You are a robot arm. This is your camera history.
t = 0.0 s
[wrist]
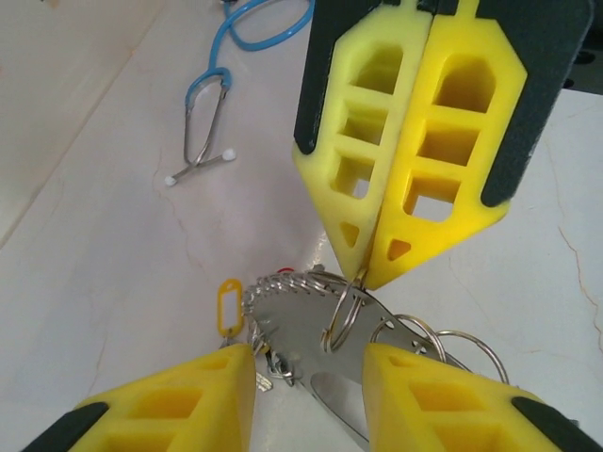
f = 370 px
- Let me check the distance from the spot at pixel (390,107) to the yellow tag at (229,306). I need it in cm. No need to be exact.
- 24 centimeters.
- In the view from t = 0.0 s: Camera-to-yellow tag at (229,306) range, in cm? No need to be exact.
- 29 centimeters.
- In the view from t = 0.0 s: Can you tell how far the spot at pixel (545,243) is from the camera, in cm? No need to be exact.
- 22 centimeters.
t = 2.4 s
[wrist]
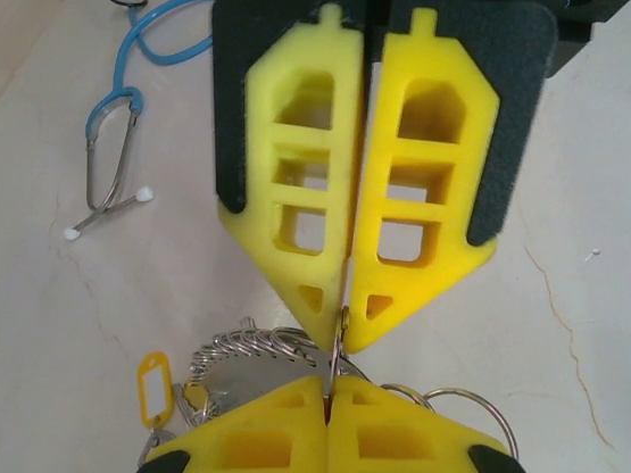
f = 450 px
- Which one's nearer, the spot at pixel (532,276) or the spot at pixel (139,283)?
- The spot at pixel (532,276).
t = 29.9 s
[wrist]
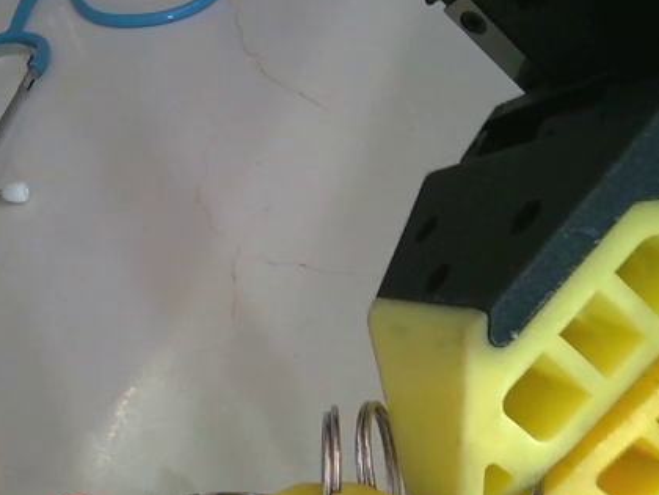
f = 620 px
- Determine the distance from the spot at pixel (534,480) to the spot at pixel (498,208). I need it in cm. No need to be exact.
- 4 centimeters.
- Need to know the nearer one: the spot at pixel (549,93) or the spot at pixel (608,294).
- The spot at pixel (608,294).
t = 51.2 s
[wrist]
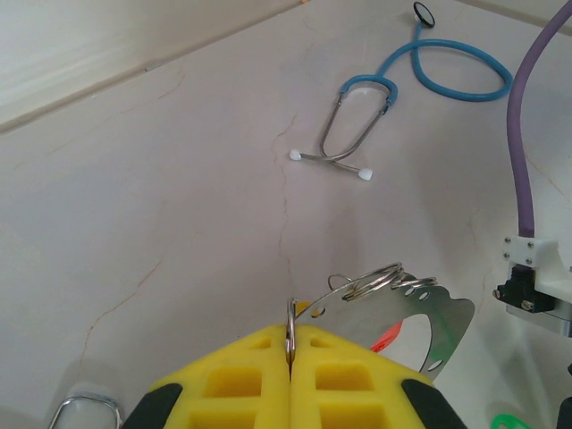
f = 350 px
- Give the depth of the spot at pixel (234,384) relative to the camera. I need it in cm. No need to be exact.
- 7 centimeters.
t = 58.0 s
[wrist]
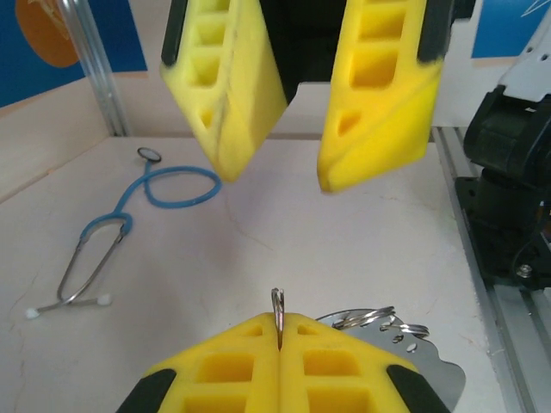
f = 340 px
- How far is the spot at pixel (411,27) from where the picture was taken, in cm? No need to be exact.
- 8 centimeters.
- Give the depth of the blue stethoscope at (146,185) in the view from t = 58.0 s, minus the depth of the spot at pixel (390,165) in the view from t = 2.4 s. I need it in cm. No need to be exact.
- 49 centimeters.
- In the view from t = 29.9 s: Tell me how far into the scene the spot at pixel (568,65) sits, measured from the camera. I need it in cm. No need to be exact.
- 11 centimeters.
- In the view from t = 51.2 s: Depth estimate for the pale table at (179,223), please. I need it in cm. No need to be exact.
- 32 centimeters.
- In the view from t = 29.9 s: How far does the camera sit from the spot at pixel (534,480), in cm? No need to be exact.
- 9 centimeters.
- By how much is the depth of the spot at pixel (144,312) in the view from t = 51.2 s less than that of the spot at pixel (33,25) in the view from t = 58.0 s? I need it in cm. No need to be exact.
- 37 centimeters.
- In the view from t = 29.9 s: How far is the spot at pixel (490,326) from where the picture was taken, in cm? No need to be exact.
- 8 centimeters.
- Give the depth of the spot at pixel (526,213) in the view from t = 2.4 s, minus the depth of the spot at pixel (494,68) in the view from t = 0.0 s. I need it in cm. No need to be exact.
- 17 centimeters.
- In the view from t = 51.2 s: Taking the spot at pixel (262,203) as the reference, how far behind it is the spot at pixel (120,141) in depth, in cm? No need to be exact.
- 6 centimeters.
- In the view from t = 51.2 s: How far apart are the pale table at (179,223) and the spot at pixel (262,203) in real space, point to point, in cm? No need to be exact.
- 8 centimeters.
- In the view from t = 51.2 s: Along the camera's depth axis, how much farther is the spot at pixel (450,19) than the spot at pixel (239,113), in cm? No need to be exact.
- 13 centimeters.
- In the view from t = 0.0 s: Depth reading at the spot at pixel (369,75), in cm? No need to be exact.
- 9 centimeters.
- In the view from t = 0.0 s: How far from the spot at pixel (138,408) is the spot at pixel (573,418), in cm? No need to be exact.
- 20 centimeters.
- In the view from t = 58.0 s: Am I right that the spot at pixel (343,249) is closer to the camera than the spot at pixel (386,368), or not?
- No.
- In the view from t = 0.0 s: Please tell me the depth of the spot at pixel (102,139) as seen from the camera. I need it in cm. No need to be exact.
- 53 centimeters.
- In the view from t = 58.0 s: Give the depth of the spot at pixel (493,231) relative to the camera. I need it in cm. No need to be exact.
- 37 centimeters.
